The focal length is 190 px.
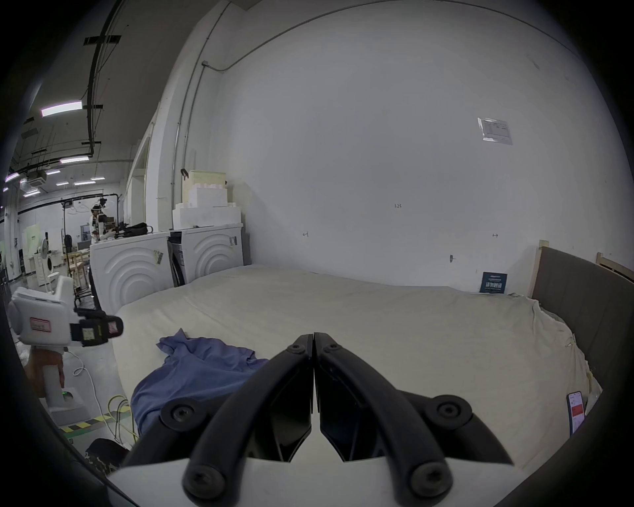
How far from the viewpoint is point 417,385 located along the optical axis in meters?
0.333

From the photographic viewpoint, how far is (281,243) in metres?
1.487

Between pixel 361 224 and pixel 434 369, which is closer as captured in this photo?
pixel 434 369

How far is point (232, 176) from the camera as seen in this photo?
168.1 centimetres

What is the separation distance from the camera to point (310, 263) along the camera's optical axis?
1375 millimetres

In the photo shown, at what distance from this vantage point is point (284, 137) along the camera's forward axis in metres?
1.306

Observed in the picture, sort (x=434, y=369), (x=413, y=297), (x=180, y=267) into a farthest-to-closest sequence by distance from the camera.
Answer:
(x=180, y=267) → (x=413, y=297) → (x=434, y=369)

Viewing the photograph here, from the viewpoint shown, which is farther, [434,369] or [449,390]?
[434,369]

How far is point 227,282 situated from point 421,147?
4.589ft

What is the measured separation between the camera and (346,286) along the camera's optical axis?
1005mm

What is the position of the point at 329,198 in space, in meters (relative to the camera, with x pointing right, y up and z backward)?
(0.082, 0.373, -1.218)

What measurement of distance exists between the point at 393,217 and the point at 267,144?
46.92 inches

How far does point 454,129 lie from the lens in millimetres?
730

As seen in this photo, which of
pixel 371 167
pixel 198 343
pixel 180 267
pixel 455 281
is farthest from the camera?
pixel 180 267

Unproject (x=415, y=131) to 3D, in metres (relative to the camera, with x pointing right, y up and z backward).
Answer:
(0.582, 0.726, -0.855)

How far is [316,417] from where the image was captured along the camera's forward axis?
282mm

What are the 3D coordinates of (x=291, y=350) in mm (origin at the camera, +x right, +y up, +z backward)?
(-13, -47, -84)

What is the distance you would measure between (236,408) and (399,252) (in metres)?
1.131

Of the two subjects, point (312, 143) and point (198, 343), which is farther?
point (312, 143)

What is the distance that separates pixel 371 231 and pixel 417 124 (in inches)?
29.05

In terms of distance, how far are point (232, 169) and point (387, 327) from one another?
190.6 cm

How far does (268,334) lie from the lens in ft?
1.874

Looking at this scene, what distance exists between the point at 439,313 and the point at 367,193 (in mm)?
783
